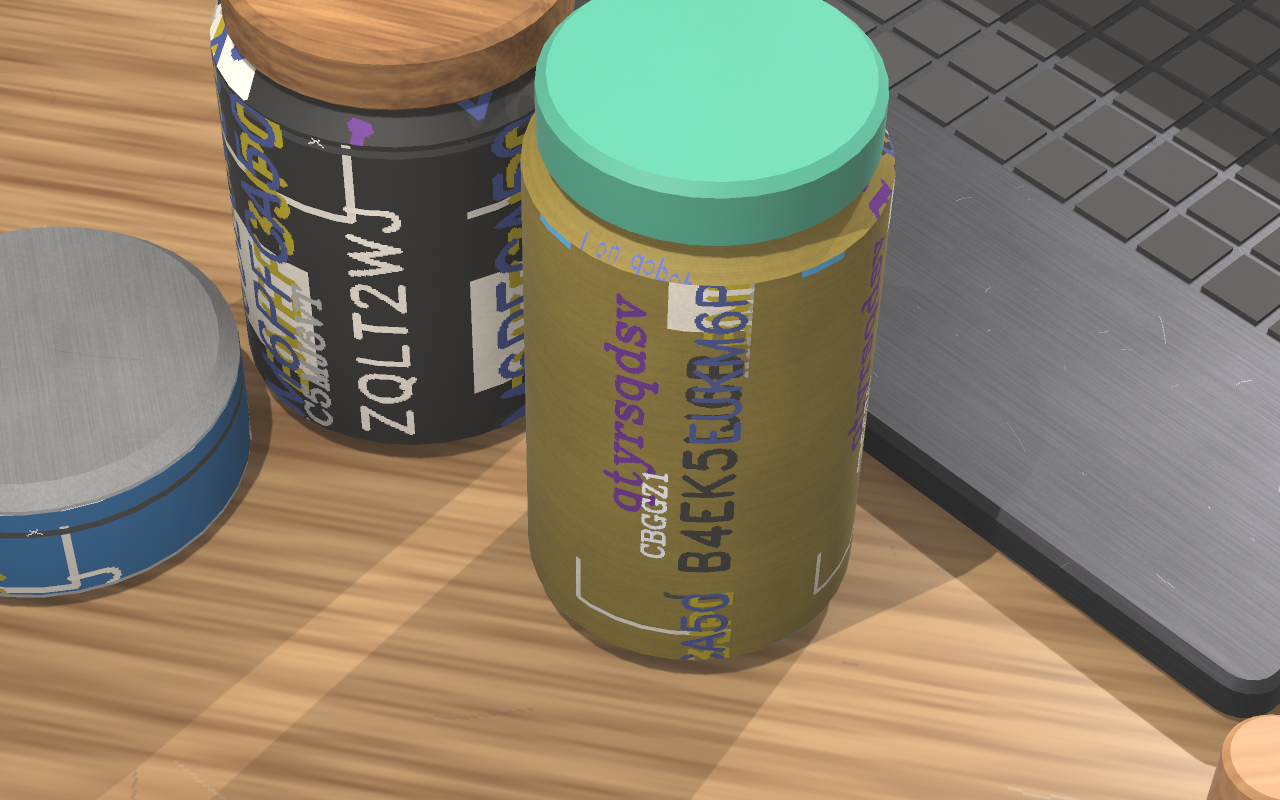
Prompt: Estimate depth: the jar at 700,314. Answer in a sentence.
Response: The jar at 700,314 lies at roughly 456 millimeters from the camera.

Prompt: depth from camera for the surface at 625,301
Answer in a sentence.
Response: The surface at 625,301 lies at roughly 458 millimeters from the camera.

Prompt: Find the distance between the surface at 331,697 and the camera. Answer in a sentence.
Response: Along the camera's viewing axis, the surface at 331,697 is 526 millimeters out.

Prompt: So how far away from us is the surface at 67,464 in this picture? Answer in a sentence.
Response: The distance from the camera to the surface at 67,464 comes out to 522 millimeters.

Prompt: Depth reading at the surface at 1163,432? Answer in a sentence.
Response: The estimated depth of the surface at 1163,432 from the camera is 565 millimeters.

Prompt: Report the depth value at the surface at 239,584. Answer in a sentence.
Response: The surface at 239,584 has a depth from the camera of 546 millimeters.

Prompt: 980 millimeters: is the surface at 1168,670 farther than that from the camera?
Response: No.

